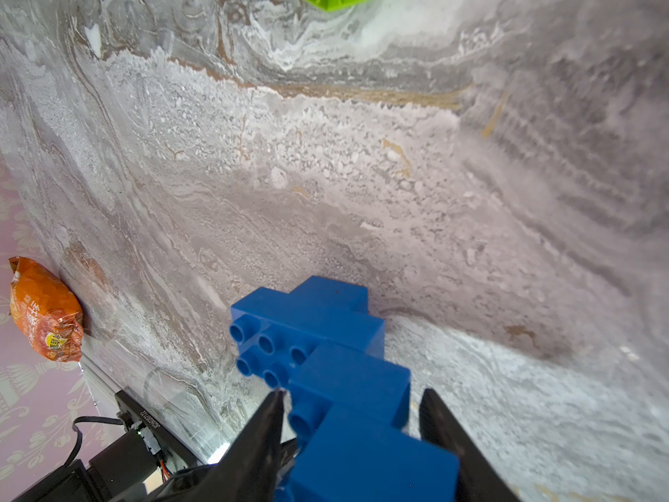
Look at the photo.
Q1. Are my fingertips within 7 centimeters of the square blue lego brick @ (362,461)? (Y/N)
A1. Y

